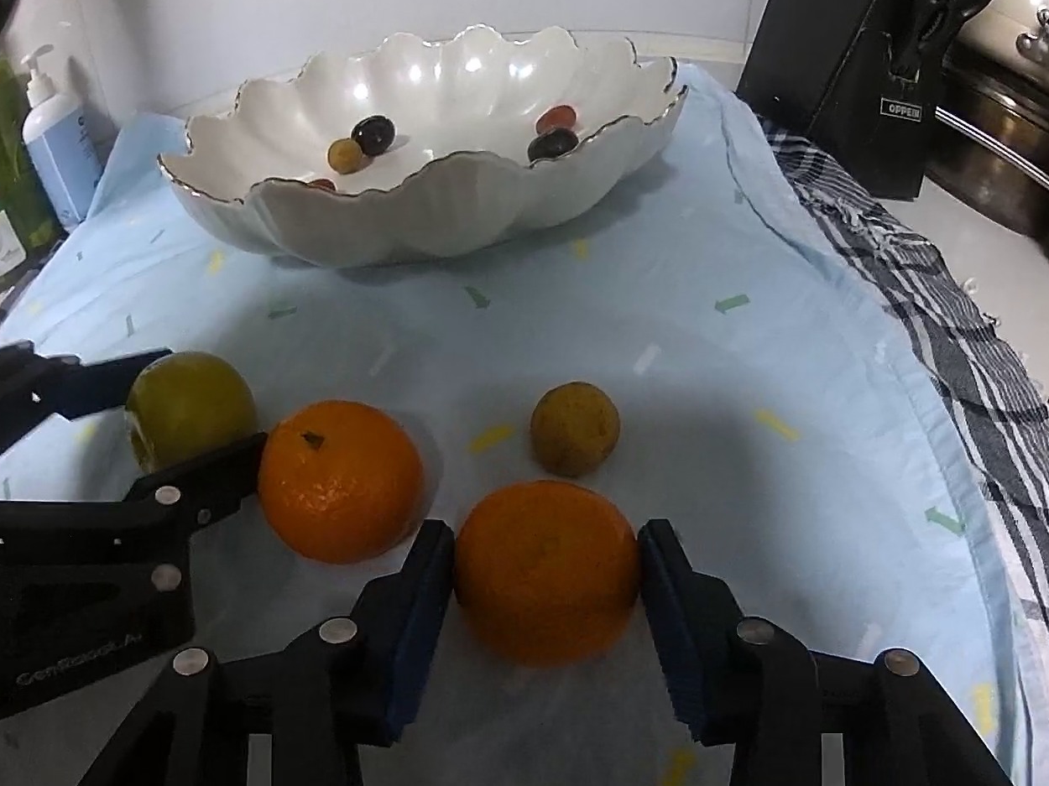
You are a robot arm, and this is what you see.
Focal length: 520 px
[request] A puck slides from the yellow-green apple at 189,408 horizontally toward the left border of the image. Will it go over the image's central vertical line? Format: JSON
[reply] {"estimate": "no"}
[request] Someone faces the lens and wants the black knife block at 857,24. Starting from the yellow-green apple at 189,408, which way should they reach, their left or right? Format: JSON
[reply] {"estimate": "left"}
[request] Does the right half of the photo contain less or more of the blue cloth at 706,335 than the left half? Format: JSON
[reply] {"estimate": "more"}
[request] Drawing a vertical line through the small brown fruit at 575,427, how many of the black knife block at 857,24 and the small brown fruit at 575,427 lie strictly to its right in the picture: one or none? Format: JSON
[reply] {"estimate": "one"}
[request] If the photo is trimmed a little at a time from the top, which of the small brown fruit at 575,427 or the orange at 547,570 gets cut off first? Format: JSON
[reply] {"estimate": "the small brown fruit"}
